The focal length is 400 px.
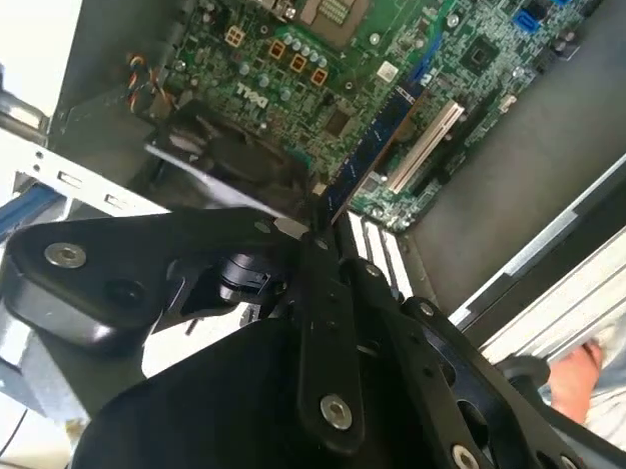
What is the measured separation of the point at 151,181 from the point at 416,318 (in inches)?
5.96

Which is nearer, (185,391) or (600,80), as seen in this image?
(185,391)

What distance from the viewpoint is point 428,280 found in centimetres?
31.6

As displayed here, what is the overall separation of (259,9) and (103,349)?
11.02 inches

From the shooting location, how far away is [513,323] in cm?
23.4

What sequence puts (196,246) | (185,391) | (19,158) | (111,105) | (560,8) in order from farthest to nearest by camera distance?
(560,8), (111,105), (19,158), (196,246), (185,391)

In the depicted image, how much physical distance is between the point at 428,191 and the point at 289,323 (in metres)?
0.294

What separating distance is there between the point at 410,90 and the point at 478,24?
0.208 metres

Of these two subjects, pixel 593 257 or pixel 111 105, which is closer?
pixel 593 257

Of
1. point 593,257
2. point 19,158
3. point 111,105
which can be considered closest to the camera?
point 19,158

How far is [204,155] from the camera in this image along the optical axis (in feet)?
0.705

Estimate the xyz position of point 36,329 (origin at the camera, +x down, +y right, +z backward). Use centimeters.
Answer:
(1.6, -4.7, -6.6)

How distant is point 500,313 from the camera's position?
0.226m

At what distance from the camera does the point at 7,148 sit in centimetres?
17.3

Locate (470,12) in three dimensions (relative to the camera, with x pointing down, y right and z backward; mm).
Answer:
(-160, 113, -282)

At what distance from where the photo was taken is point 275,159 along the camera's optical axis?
0.268 metres

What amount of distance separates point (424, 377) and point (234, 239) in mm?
55

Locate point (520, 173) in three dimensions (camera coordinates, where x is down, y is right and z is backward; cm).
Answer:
(-4.3, 14.6, -27.7)

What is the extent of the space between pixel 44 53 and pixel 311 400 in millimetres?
187

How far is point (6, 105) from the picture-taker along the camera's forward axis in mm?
176

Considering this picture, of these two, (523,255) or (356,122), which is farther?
(356,122)

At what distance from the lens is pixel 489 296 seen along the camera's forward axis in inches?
8.79

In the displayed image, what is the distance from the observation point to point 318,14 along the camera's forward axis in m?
0.282
